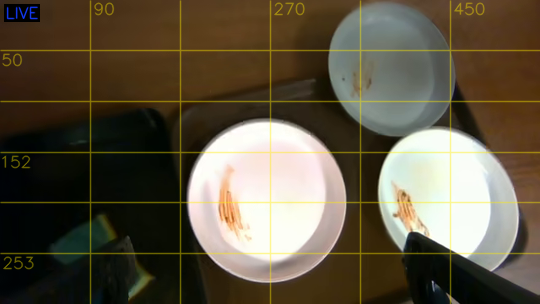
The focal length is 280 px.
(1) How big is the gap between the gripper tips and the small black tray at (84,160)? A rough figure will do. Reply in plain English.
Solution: Straight-line range from the fingertips to the small black tray at (84,160): 33cm.
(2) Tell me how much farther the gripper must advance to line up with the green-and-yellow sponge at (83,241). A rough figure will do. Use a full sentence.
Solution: The along-axis distance from the fingertips to the green-and-yellow sponge at (83,241) works out to 16cm.
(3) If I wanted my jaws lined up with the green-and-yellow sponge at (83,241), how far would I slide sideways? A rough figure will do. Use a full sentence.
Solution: The side offset from the fingertips to the green-and-yellow sponge at (83,241) works out to 21cm to the left.
